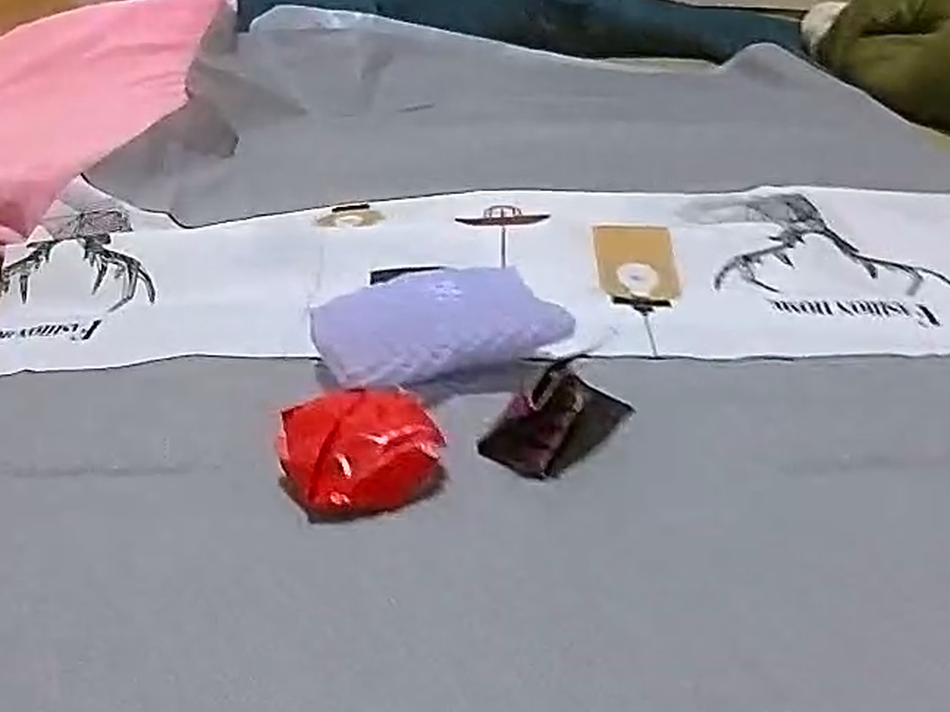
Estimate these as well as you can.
In the real scene, the pouch at pixel (x=439, y=325) and the red wrapper at pixel (x=359, y=447) are separated by 96 mm, point to point.
The red wrapper at pixel (x=359, y=447) is approximately 80 mm in width.
